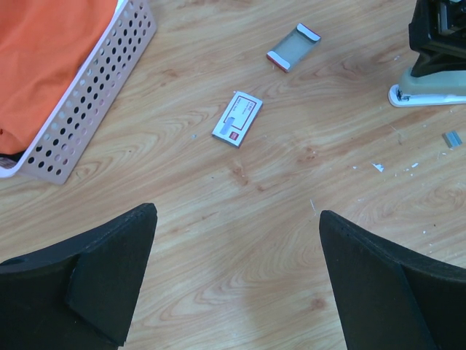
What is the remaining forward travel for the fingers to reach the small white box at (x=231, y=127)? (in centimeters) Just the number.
19.5
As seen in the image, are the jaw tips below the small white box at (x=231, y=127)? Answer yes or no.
yes
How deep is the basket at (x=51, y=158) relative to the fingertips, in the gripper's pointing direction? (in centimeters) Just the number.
14.2
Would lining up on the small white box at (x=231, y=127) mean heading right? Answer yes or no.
no
